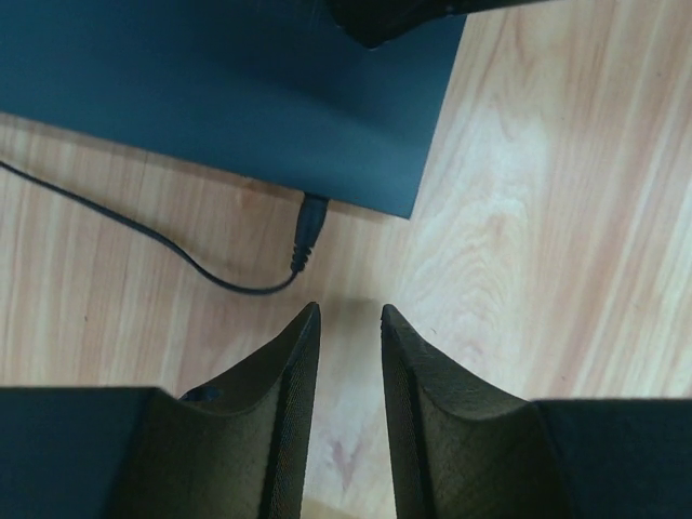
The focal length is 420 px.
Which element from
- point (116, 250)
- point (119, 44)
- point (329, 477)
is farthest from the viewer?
point (329, 477)

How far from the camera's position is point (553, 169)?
153 millimetres

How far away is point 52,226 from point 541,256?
177mm

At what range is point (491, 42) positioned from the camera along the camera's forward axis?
0.470ft

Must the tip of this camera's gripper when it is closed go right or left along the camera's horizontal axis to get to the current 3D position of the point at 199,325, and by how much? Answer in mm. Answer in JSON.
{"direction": "left", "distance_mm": 56}

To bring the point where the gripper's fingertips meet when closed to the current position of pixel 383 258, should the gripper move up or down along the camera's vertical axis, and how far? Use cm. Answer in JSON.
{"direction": "up", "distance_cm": 2.2}

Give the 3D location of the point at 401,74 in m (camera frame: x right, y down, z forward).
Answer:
(0.014, -0.054, 0.120)

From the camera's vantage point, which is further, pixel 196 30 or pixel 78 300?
pixel 78 300

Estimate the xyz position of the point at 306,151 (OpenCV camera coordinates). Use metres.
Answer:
(-0.014, -0.032, 0.122)

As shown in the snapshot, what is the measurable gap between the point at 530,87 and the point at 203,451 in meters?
0.153

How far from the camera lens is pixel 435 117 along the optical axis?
12.2cm

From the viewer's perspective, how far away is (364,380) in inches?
6.42

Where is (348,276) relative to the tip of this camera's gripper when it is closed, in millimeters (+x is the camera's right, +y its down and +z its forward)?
(-1, -15, 6)

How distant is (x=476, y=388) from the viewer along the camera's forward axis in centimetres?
8.2

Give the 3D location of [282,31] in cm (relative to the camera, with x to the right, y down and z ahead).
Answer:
(-1.9, -6.4, 11.6)

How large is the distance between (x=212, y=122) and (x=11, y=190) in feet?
0.269

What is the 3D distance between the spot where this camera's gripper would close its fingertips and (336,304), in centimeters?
1.1

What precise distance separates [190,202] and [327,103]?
2.41 inches

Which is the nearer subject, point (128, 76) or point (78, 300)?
point (128, 76)

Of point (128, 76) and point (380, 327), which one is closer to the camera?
point (128, 76)

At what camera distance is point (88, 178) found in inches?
5.64

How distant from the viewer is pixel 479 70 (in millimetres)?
145

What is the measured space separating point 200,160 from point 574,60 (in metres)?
0.131

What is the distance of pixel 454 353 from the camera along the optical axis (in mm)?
163

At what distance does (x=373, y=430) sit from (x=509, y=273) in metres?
0.081

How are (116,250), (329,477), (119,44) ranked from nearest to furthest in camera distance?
(119,44), (116,250), (329,477)

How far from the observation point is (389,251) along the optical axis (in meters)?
0.154
